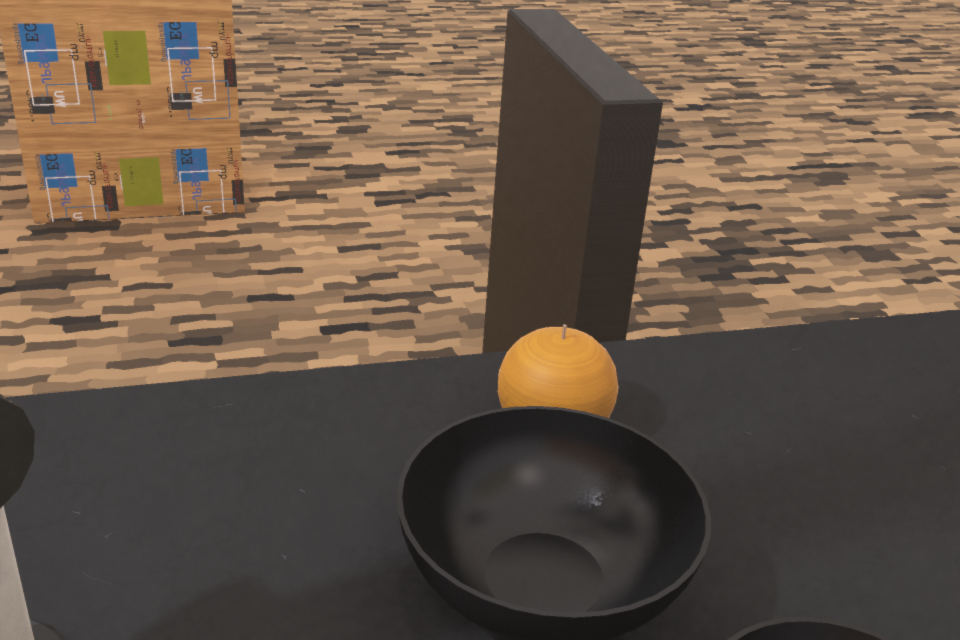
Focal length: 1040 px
Q1. Tell me if the surface at column 625, row 416 is nearer to the camera than 1.1 m.
A. No B. Yes
A1. B. Yes

Q2. Could you estimate how far the surface at column 425, row 431 is from the camera?
A. 0.379 m B. 0.733 m
A2. B. 0.733 m

Q3. Which is more close to camera, the surface at column 339, row 515 or the surface at column 528, row 219?
A. the surface at column 339, row 515 B. the surface at column 528, row 219
A3. A. the surface at column 339, row 515

Q4. How far does the camera sit from the surface at column 599, row 581?
A. 1.966 m B. 3.520 m C. 0.613 m D. 1.097 m
A4. C. 0.613 m

Q5. From the camera's viewpoint, is the surface at column 866, row 359 closer in than the surface at column 723, row 28?
A. No B. Yes
A5. B. Yes

Q6. Please determine how far apart the surface at column 425, row 431 and the surface at column 599, row 581 are.
A. 0.091 m B. 0.178 m
A6. B. 0.178 m

